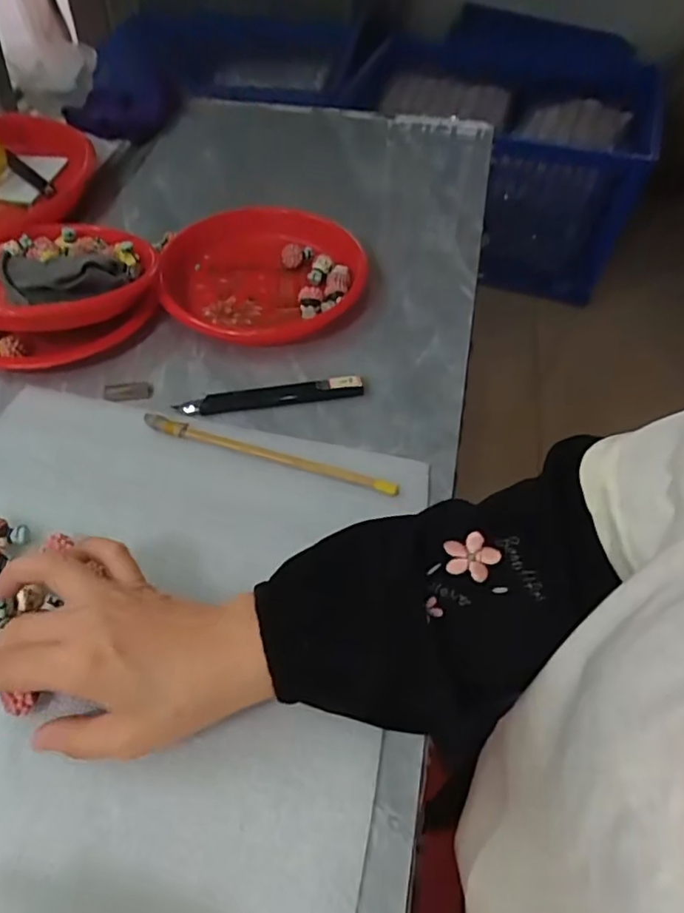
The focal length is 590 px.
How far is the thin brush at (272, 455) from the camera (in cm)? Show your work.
Edge pixels: (143, 419), (400, 493)
Actual size across the view ≈ 18.1 cm
Size in pixels = √((400 − 143)² + (493 − 419)²) = 267 px
Depth = focal length × actual size / size in pixels = 590 × 18.1 / 267 = 40.0 cm
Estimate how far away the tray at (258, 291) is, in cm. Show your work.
Edge pixels: (158, 276), (369, 276)
Actual size across the view ≈ 18.2 cm
Size in pixels = 369 − 158 = 211 px
Depth = focal length × actual size / size in pixels = 590 × 18.2 / 211 = 50.9 cm
